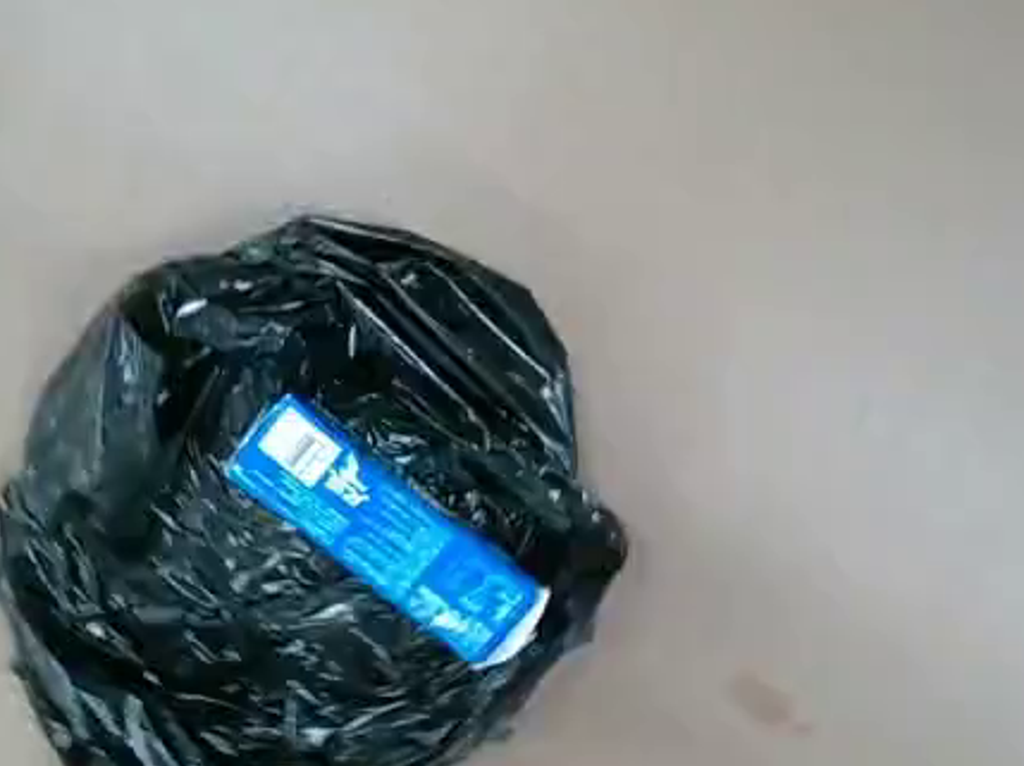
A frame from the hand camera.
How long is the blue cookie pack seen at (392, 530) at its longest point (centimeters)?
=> around 19 cm
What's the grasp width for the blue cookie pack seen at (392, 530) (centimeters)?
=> around 6 cm
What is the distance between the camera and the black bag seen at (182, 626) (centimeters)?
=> around 56 cm
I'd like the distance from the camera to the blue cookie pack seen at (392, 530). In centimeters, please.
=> around 49 cm
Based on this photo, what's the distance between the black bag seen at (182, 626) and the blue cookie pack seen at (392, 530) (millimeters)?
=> around 164 mm
